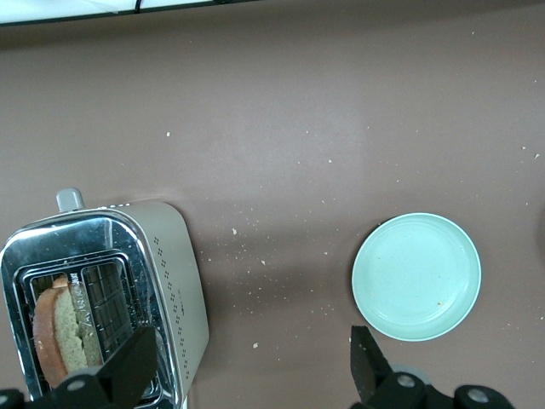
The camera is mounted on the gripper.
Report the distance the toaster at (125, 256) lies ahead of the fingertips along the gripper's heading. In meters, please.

Close to 0.164 meters.

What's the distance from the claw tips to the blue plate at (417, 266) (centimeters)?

About 42.2 centimeters straight-line.

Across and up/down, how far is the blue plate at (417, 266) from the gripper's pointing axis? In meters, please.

It's 0.233 meters right and 0.059 meters down in the gripper's frame.

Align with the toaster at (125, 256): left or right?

Hmm, left.

